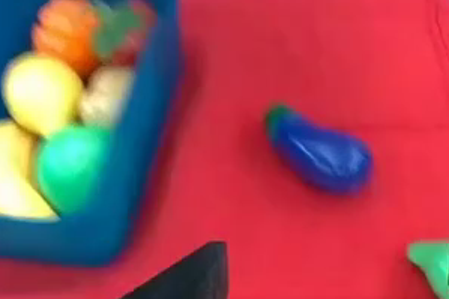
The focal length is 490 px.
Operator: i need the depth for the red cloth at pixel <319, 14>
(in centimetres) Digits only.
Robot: 36.6
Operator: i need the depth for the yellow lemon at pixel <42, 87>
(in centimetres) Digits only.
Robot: 26.8
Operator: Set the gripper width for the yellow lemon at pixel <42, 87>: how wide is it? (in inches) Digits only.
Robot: 1.8
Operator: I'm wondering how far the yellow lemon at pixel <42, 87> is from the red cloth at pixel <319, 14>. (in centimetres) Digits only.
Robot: 20.2
